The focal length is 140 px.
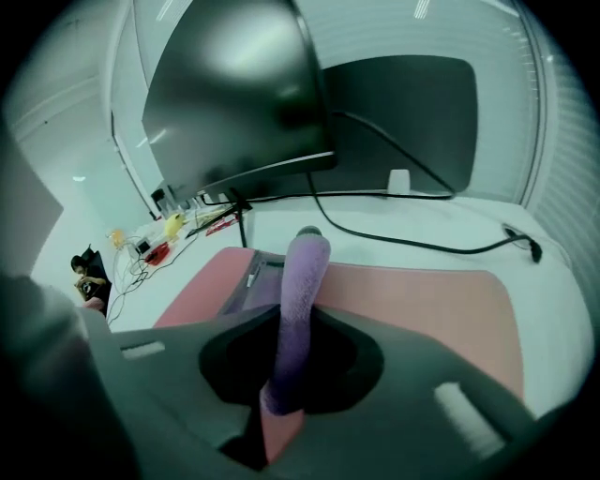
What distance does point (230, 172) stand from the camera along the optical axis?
0.711 ft

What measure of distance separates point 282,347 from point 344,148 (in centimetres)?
31.8

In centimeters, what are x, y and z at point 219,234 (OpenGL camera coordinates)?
(-20.8, 0.5, -35.0)

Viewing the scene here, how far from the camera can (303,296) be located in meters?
0.09

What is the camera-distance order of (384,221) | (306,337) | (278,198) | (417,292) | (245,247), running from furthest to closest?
1. (278,198)
2. (245,247)
3. (384,221)
4. (417,292)
5. (306,337)

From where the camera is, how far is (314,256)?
98 millimetres

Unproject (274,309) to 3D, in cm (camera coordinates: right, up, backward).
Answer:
(-1.7, -5.2, -9.4)

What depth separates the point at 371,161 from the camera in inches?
9.53

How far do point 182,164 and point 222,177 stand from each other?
171 millimetres

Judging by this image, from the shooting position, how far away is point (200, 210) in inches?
25.44

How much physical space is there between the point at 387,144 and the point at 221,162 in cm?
29.6

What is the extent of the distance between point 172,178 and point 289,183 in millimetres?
385

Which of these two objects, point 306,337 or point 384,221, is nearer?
point 306,337

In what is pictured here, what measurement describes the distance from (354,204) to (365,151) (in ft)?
0.36

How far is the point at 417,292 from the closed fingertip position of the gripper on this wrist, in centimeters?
12.9

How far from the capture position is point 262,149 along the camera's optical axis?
16.1cm

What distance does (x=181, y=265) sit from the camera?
0.948 ft

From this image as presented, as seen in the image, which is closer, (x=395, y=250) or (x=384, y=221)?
(x=395, y=250)

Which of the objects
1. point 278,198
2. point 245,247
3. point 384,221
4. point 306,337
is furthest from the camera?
point 278,198

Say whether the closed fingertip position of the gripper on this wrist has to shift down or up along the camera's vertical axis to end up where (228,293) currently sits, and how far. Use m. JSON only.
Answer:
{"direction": "down", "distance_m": 0.028}

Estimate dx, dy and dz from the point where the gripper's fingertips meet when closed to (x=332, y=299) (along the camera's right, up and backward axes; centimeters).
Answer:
(4.3, -1.4, -3.5)

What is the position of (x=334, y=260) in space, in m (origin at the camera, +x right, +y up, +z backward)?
(0.049, -0.032, -0.189)

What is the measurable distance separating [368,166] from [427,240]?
17.6 cm

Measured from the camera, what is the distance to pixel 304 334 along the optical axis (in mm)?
87

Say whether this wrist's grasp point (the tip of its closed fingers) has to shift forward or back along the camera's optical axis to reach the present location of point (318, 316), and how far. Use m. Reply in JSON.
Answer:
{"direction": "back", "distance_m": 0.022}

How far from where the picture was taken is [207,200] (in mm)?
587

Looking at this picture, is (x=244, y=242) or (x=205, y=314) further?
(x=244, y=242)
